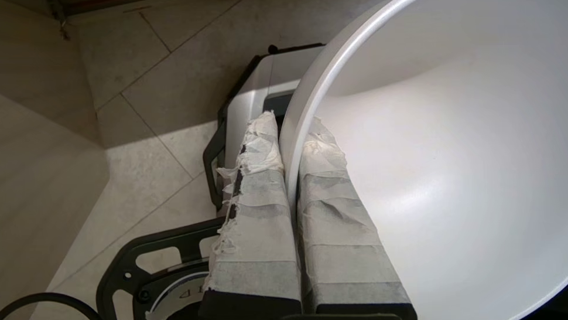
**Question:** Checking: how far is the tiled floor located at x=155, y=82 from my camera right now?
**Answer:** 105.2 centimetres from the camera.

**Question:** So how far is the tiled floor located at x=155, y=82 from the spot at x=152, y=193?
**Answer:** Straight line: 33.3 centimetres.

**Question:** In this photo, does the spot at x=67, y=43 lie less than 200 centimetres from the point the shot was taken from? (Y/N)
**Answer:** Y

